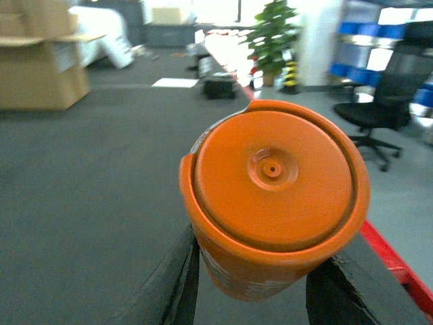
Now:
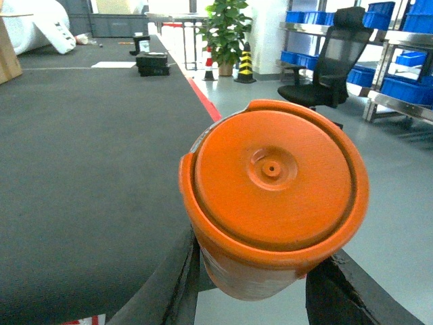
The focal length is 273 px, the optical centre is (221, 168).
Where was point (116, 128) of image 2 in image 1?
hidden
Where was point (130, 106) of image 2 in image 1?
hidden
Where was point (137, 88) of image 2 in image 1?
[207, 115]
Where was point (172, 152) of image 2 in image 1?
hidden
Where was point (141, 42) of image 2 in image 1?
[202, 60]
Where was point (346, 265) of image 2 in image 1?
on the gripper
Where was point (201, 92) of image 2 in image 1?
hidden
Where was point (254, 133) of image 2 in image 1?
moved
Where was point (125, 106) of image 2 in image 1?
hidden
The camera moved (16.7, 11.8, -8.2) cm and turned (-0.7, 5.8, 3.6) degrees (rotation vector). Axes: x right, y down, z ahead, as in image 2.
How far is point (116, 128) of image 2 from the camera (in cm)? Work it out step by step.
Same point in image 1: hidden, so can't triangulate
Depth by eye ≈ 73.8 cm
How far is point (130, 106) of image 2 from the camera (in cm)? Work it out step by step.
Same point in image 1: hidden, so can't triangulate
Depth by eye ≈ 89.7 cm
